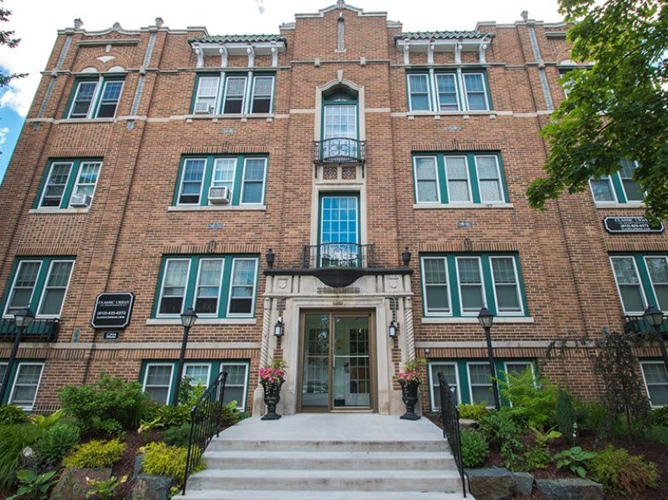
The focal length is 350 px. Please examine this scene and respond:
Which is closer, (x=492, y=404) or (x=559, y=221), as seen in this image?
(x=492, y=404)

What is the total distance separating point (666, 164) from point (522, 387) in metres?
5.02

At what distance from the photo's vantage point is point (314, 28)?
14413mm

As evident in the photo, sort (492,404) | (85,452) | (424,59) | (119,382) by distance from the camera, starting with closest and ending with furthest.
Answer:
1. (85,452)
2. (119,382)
3. (492,404)
4. (424,59)

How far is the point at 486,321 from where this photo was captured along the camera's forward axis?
8559 mm

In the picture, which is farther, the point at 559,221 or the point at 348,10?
the point at 348,10

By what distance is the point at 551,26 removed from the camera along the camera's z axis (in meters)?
13.9

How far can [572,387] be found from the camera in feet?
31.3

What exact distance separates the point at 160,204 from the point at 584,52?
508 inches

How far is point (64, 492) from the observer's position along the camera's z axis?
18.2 ft

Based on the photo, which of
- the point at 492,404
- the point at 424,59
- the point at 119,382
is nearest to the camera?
the point at 119,382

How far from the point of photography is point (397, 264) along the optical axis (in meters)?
10.8

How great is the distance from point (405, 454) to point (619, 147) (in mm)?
7548

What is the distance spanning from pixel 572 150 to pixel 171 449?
9.95 m

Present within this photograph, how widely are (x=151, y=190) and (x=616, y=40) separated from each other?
45.4 feet

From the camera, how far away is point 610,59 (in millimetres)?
7590

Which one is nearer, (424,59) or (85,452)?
(85,452)

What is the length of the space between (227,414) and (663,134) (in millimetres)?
10645

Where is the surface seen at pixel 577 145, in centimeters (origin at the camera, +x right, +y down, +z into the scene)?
(618, -264, 864)

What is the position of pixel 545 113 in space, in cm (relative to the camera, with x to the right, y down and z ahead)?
(781, -502, 1259)

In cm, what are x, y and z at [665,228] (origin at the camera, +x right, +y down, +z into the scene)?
(1078, -70, 1090)

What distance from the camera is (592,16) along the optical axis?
778 centimetres

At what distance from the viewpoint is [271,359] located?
9.77 metres
